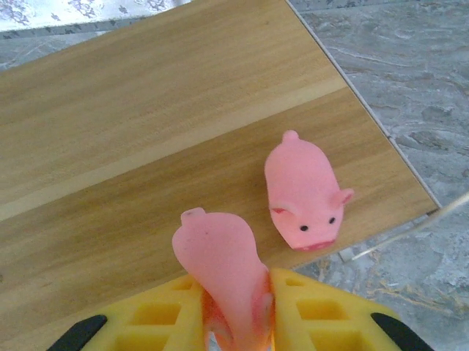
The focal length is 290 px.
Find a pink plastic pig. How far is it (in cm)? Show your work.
Position in the image: (214, 244)
Endpoints: (205, 289), (263, 264)
Size in the image = sqrt((263 - 205)^2 + (289 - 264)^2) = 63 px
Physical size ≈ 1.7 cm
Depth = focal length * physical size / size in the image = 290 * 1.7 / 63 = 7.8 cm
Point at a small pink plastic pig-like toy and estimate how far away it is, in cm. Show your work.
Position in the image: (306, 199)
Endpoints: (270, 153), (336, 237)
Size in the image = sqrt((336 - 270)^2 + (237 - 153)^2) = 107 px
Physical size ≈ 4.5 cm
Depth = focal length * physical size / size in the image = 290 * 4.5 / 107 = 12.2 cm
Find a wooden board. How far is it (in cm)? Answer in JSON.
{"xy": [152, 121], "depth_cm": 16.8}
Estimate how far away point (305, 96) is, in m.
0.162
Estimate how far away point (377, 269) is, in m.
0.268
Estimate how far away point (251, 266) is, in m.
0.077
